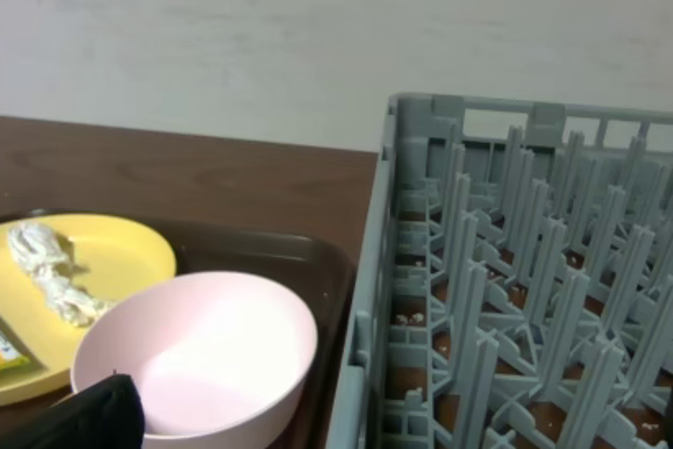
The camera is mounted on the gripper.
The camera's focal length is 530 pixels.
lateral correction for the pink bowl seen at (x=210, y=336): left
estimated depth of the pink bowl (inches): 12.5
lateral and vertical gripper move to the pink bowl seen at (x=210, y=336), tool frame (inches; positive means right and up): (-4.4, -4.8)
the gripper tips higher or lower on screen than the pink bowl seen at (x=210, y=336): lower
